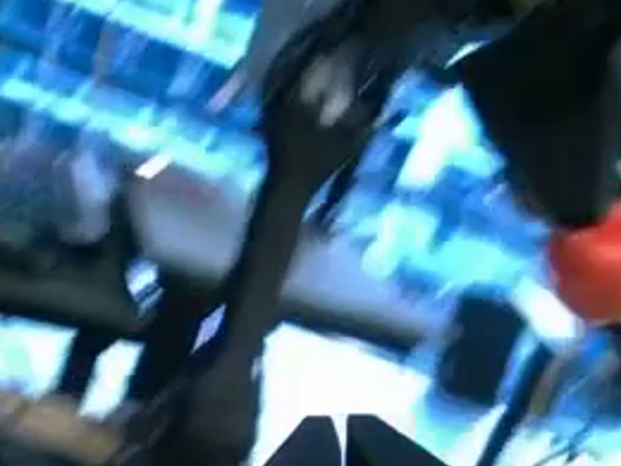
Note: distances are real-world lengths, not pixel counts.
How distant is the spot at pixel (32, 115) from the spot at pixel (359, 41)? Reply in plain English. Roughly 325 centimeters in a straight line.
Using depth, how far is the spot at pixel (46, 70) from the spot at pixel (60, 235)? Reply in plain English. Around 266 centimeters, point to point.
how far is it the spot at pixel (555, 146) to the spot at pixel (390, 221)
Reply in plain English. 339 centimeters or so.
